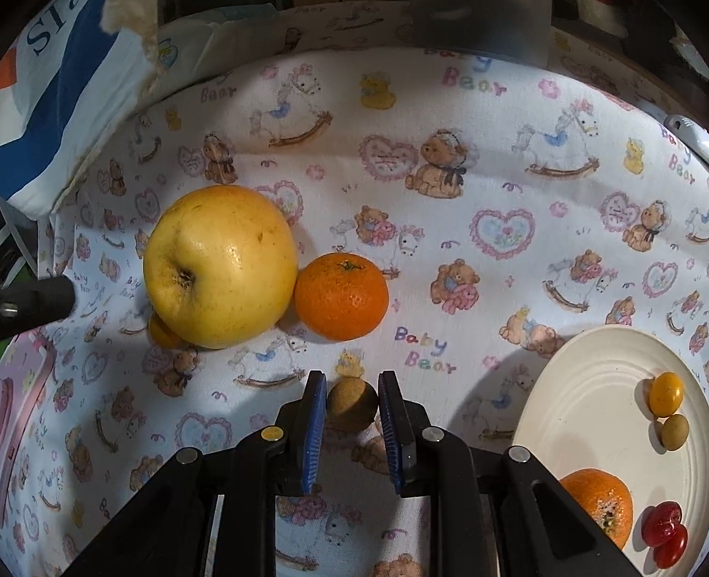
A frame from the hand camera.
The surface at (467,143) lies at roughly 11.2 centimetres from the camera.
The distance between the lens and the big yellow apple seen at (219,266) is 11.0 centimetres.
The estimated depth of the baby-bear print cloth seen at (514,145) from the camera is 10.4 centimetres.
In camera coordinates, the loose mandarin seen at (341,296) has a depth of 13.9 centimetres.
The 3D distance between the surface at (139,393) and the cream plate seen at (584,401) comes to 26.3 centimetres.
